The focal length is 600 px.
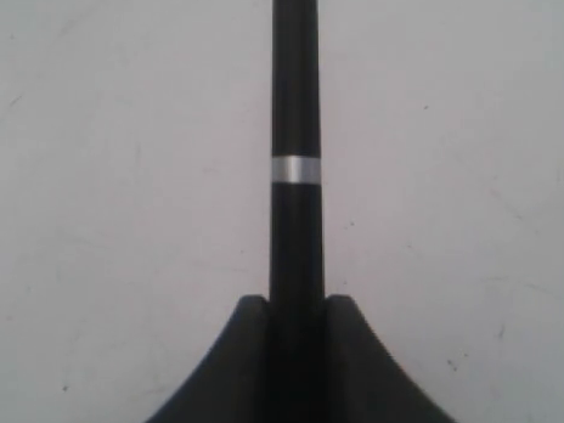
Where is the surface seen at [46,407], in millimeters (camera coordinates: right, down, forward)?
(-51, 42, 133)

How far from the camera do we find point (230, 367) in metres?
0.09

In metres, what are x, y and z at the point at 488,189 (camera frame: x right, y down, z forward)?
(0.068, -0.007, 0.196)

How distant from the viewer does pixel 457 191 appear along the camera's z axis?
19.1 cm

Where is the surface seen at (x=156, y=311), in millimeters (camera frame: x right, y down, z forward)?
(-30, 24, 147)

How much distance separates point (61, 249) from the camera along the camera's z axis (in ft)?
0.47

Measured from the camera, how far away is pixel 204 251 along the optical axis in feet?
0.51

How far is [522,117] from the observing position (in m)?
0.21

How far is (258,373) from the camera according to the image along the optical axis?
0.305ft

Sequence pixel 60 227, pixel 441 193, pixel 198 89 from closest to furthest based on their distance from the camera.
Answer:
pixel 60 227, pixel 198 89, pixel 441 193

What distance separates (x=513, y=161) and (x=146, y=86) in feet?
0.41

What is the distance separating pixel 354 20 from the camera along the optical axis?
0.632 ft

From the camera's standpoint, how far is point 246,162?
0.542 ft

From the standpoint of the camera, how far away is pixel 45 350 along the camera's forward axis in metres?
0.14

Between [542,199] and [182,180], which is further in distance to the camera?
[542,199]

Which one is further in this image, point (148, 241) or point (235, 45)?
point (235, 45)

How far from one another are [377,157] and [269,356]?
91 millimetres

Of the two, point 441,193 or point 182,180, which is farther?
point 441,193

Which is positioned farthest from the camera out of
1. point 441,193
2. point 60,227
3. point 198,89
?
point 441,193

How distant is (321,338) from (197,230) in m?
0.06

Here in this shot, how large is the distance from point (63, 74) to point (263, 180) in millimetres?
58

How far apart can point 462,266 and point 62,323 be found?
0.377ft

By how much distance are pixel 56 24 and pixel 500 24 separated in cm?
15.5
